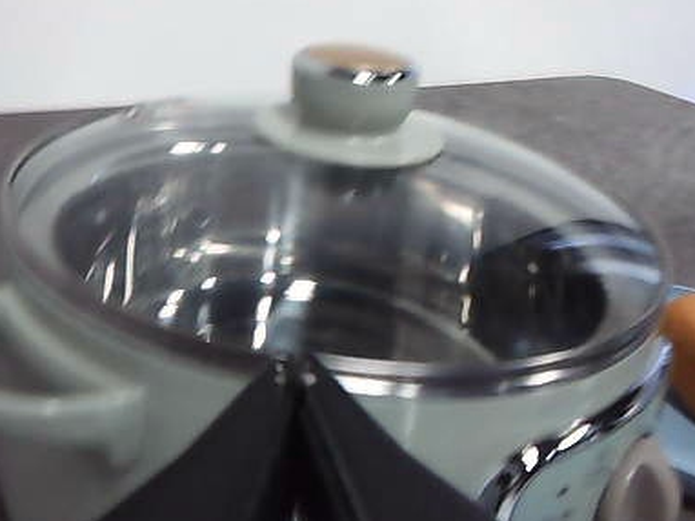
Judging from the image, how far is the spot at column 646, row 115 from the spot at column 408, row 170, in cm? 85
closer one? the spot at column 650, row 97 / the spot at column 22, row 507 spot at column 22, row 507
Find the distance between the spot at column 646, row 115 and the camera. In cm, please. 105
If I'm looking through this camera, how far away is the spot at column 650, row 26, in cm? 125
Between the spot at column 408, row 170 and the spot at column 563, row 73, which is nearer the lens? spot at column 408, row 170
What is the distance between the camera and the spot at column 497, row 483, in cm? 24
How much is the distance from the spot at column 563, row 73 to the spot at column 497, row 483, in cm? 104
